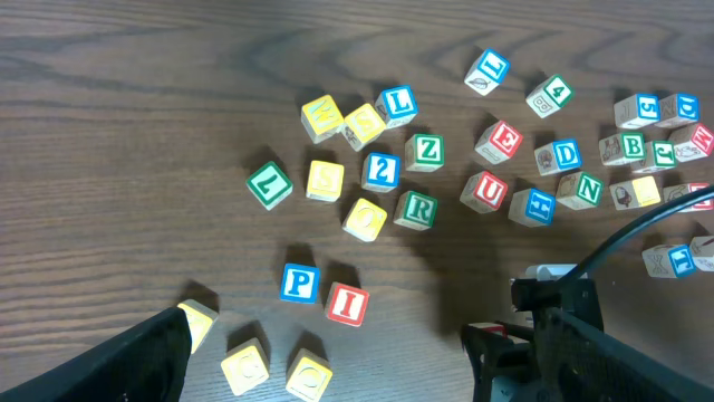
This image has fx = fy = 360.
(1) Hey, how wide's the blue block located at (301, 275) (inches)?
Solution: 1.2 in
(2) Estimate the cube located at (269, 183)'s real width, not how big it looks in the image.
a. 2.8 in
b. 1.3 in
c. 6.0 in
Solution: b
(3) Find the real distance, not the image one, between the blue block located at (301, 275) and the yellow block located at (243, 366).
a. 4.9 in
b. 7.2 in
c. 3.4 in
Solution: c
